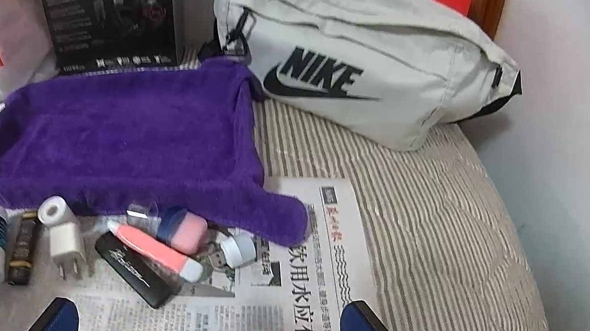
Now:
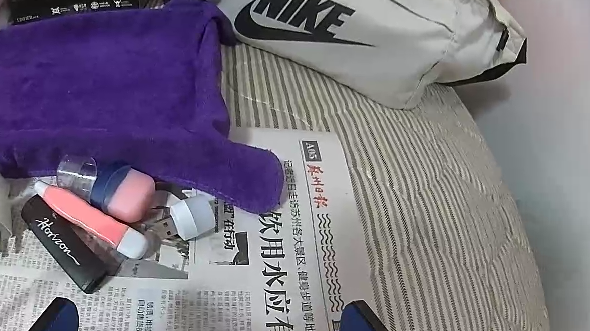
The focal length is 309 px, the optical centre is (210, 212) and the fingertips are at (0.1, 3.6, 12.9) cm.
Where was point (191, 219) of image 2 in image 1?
[237, 251]
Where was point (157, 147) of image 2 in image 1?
[205, 194]
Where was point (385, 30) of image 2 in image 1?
[390, 85]
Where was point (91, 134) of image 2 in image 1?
[150, 183]
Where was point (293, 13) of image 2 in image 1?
[312, 74]
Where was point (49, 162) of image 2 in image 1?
[116, 203]
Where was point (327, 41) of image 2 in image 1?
[341, 97]
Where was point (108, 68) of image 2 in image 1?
[156, 122]
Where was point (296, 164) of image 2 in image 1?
[317, 206]
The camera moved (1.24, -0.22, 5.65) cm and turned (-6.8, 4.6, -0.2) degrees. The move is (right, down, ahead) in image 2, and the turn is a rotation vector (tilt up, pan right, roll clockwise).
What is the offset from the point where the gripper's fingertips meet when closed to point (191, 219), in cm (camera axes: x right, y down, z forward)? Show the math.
In image 1: (237, 251)
Lens distortion: small
Without the rotation = (237, 251) rotated by (6.8, -4.6, 0.2) degrees = (212, 214)
Parallax in x = 212 - 191 = 21 px
Pixels from centre = 212 - 210 = 2 px
Depth = (focal length · move right - pixels from centre · move ahead) / parallax = (309 · 1.24 - 2 · 5.65) / 21 = (383.16 - 11.3) / 21 = 371.86 / 21 = 17.7 cm
Right of the camera = (x - centre x) · depth / focal length = (191 - 210) · 17.7 / 309 = -1.1 cm
Down from the camera = (y - centre y) · depth / focal length = (219 - 212) · 17.7 / 309 = 0.4 cm
Offset = (right, down, depth) - fingertips = (-1.1, 0.4, 17.7) - (0.1, 3.6, 12.9) = (-1.2, -3.2, 4.8) cm
Is that point where the fingertips would close? no
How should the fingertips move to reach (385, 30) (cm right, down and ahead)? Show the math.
In image 1: (390, 85)
Lens distortion: too large to triangulate
Estimated depth ≈ 21.0 cm
Right of the camera ≈ 15.8 cm
Down from the camera ≈ -16.4 cm
Offset = (right, down, depth) - fingertips = (15.8, -16.4, 21.0) - (0.1, 3.6, 12.9) = (15.7, -20.0, 8.1) cm
Is that point where the fingertips would close? no
